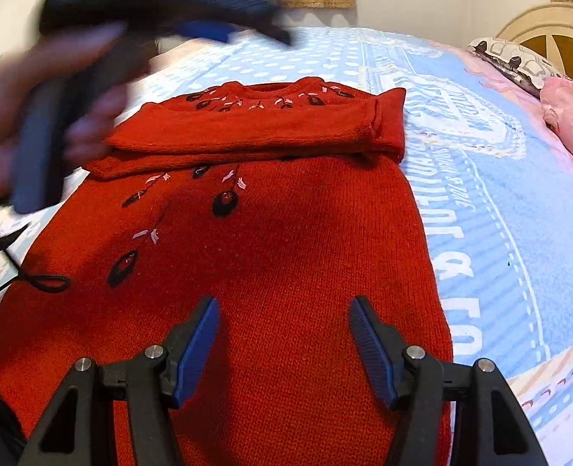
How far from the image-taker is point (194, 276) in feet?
0.463

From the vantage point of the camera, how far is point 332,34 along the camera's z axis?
745 millimetres

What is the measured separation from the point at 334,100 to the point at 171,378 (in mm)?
337

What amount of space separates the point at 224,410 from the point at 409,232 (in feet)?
0.459

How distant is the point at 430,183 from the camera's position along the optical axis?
19.6 cm

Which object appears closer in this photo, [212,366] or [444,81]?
[212,366]

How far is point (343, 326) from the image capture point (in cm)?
11.3

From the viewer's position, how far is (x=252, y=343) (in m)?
0.112

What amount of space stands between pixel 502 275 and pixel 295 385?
0.137 metres

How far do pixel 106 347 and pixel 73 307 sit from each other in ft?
0.168

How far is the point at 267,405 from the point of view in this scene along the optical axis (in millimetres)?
91

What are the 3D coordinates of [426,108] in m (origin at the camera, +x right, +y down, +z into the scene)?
(0.202, -0.178, 0.302)

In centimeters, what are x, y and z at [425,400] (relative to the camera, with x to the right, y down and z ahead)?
(3.7, 4.4, 5.1)

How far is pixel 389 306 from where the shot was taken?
11.5cm

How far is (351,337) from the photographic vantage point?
4.27 inches

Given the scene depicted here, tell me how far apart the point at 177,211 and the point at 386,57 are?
0.593 metres

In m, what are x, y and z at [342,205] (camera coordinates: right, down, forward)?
(0.037, -0.018, 0.169)

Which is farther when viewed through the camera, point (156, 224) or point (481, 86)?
point (481, 86)

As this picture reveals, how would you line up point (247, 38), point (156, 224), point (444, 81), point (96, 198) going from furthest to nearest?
point (247, 38)
point (444, 81)
point (96, 198)
point (156, 224)

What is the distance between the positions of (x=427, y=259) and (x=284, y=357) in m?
0.093

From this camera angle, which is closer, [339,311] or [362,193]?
[339,311]

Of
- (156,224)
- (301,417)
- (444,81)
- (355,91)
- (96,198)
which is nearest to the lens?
(301,417)

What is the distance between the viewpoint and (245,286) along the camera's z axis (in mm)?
134
